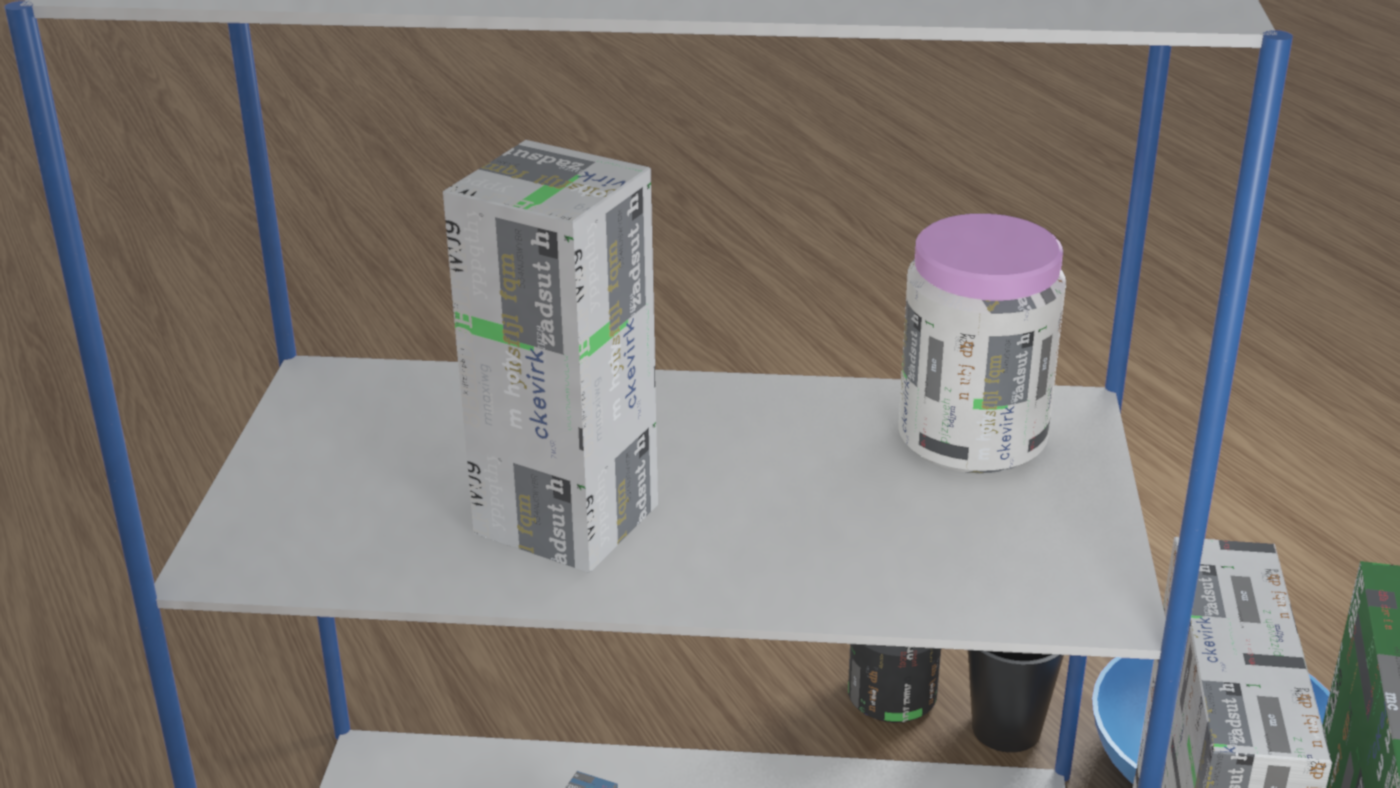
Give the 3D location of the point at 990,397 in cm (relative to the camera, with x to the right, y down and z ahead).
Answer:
(15.6, 0.2, 94.4)

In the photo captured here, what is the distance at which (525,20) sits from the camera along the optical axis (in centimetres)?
70.9

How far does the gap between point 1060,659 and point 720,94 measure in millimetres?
1270

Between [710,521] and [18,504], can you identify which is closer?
[710,521]

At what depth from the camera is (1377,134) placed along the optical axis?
85.88 inches

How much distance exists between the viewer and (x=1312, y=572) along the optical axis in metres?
1.414

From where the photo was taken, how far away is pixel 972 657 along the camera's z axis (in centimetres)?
121.0

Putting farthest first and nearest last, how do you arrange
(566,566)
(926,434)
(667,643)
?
(667,643) > (926,434) > (566,566)

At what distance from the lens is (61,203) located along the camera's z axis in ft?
2.512

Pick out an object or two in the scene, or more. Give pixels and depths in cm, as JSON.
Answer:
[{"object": "box", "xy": [556, 349], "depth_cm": 83.8}]

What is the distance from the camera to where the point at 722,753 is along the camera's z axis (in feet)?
4.038

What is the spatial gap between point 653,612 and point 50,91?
1.210ft

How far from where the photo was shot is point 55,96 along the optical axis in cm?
231.8

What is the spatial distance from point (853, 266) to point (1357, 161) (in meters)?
0.682

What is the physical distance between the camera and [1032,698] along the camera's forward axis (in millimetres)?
1205

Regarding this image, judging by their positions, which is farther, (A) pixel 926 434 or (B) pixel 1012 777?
(B) pixel 1012 777

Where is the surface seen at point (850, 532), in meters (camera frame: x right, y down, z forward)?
(0.080, 0.073, 0.930)

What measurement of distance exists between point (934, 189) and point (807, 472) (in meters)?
1.128
